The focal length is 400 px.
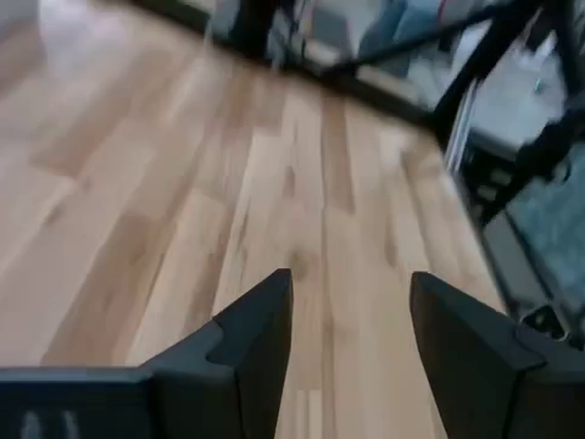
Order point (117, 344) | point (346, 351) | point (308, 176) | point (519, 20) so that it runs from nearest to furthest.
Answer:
point (117, 344)
point (346, 351)
point (308, 176)
point (519, 20)

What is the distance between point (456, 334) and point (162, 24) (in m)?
0.631

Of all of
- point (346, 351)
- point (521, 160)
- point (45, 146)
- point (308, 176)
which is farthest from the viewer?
point (521, 160)

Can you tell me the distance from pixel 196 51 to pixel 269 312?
57.0 cm

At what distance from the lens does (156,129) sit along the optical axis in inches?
16.40

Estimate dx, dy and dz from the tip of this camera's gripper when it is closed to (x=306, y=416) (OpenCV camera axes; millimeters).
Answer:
(-9, 113, 156)

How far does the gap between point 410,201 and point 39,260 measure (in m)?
0.400

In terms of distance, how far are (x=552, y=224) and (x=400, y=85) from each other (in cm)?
210.5

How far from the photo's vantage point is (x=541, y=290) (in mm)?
2094

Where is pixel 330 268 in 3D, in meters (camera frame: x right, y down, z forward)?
(0.037, 0.046, 0.370)

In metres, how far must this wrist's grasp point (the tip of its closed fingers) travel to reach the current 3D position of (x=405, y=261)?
0.327

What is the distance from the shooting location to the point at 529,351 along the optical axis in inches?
2.41

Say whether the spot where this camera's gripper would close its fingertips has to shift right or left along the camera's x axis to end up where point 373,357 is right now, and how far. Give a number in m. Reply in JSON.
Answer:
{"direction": "right", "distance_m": 0.048}

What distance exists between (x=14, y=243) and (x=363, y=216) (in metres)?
0.318

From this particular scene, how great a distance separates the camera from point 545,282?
2.166 m

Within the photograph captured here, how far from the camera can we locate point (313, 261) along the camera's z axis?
368mm

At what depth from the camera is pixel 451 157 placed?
25.08 inches

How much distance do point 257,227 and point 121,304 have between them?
0.138 metres

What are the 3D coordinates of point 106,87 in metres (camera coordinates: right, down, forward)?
(-0.197, -0.141, 0.435)

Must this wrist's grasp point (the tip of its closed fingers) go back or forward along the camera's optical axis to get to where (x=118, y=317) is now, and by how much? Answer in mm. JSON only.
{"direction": "forward", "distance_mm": 159}

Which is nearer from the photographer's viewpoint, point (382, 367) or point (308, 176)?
point (382, 367)

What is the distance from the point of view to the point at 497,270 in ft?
1.557

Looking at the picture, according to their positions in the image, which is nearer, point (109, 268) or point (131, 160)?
point (109, 268)

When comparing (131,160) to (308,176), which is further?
(308,176)

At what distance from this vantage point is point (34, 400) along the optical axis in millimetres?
37

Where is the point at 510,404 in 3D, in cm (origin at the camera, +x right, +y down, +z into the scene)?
(3.5, 2.9, 5.9)

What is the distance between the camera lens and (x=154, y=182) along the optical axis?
1.195ft
